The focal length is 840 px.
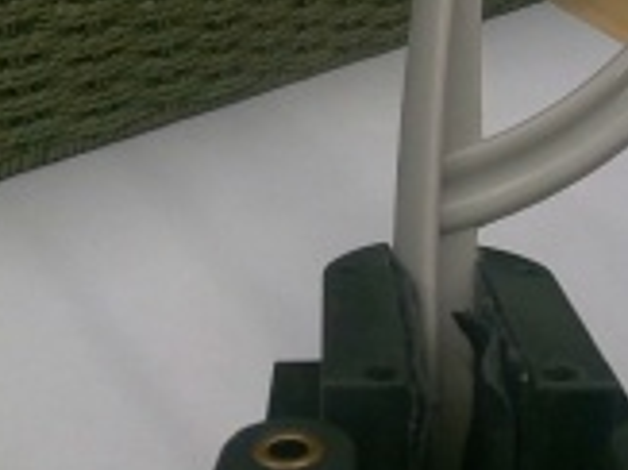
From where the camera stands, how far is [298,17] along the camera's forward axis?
362 millimetres

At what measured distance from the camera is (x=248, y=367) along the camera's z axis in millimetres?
263

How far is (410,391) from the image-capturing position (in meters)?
0.072

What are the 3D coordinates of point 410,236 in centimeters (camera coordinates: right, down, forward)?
(1.0, 0.0, 8.7)

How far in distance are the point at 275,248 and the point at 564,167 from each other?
220 millimetres

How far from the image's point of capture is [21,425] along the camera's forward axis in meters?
0.247

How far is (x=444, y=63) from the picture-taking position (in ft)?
0.281

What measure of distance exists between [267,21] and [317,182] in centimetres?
7.5

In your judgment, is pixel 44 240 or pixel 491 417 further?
pixel 44 240

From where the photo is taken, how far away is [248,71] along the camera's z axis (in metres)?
0.363

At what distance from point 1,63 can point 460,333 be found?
26.2 cm

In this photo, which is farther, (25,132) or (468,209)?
(25,132)

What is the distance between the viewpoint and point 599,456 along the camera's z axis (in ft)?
0.229

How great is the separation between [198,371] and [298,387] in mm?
182

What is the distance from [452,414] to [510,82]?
32.2cm

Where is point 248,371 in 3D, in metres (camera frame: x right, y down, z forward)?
(-0.020, 0.043, 0.262)

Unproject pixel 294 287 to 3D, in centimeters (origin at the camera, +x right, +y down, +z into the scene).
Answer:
(-0.6, 1.8, 28.9)

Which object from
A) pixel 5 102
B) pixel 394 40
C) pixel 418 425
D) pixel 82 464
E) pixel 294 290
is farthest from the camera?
pixel 394 40

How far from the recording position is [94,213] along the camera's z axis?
1.037 feet

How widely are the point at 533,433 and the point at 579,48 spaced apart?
37.3cm

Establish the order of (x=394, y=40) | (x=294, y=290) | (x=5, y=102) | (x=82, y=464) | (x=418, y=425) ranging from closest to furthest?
(x=418, y=425)
(x=82, y=464)
(x=294, y=290)
(x=5, y=102)
(x=394, y=40)

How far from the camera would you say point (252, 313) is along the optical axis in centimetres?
28.0

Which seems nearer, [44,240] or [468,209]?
[468,209]
